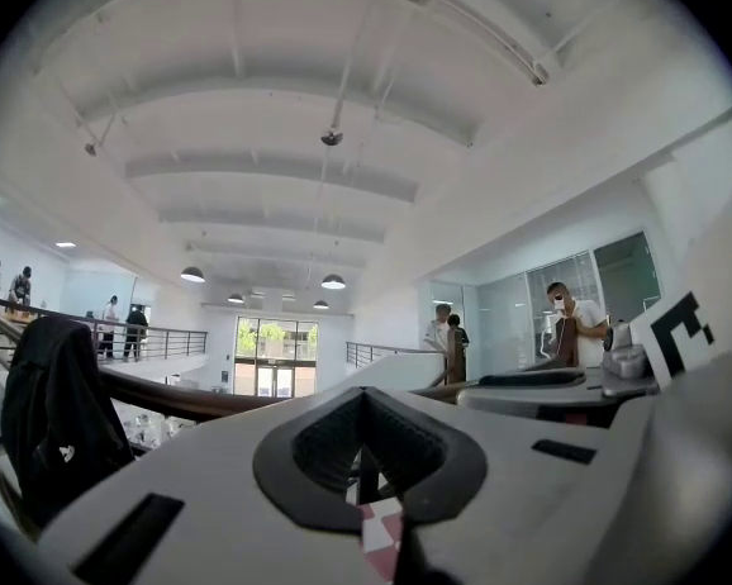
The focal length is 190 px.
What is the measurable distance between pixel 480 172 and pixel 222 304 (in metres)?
7.439

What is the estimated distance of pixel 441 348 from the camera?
2.440 metres

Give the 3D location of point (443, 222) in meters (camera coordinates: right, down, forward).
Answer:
(1.106, -1.001, 2.529)

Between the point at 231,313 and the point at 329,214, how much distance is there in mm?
4907

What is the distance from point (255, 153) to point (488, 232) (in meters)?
3.367

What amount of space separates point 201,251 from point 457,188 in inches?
232.17

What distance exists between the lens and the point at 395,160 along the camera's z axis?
2.538 m

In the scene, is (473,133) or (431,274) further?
(431,274)

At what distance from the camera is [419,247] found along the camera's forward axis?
311.3cm

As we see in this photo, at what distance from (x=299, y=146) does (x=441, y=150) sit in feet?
6.603

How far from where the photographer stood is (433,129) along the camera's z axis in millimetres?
1769

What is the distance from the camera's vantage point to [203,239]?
12.901 ft

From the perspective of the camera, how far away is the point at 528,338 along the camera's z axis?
9.241ft

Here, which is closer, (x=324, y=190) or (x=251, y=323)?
(x=324, y=190)

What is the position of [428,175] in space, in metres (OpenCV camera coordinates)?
(1.032, -1.924, 2.784)

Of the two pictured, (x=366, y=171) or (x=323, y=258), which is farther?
(x=323, y=258)

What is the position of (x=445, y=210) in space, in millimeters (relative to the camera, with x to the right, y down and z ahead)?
(1132, -1170, 2512)

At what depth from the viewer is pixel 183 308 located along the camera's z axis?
442.4cm

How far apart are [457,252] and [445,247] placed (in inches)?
10.81

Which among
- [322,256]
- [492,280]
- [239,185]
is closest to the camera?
[239,185]

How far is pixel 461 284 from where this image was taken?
12.780 ft

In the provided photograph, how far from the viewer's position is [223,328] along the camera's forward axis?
552.2 centimetres

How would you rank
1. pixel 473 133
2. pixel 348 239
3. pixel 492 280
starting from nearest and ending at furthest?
pixel 473 133 → pixel 492 280 → pixel 348 239
